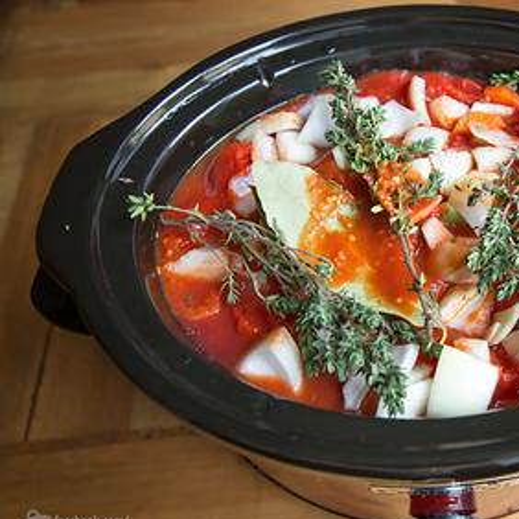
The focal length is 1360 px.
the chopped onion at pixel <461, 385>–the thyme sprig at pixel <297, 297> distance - 9.0 centimetres
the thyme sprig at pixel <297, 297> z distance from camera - 64.9 centimetres
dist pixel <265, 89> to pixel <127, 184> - 10.4 centimetres
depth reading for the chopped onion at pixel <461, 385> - 62.8 centimetres
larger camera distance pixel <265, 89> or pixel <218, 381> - pixel <265, 89>
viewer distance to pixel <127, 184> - 69.7 centimetres
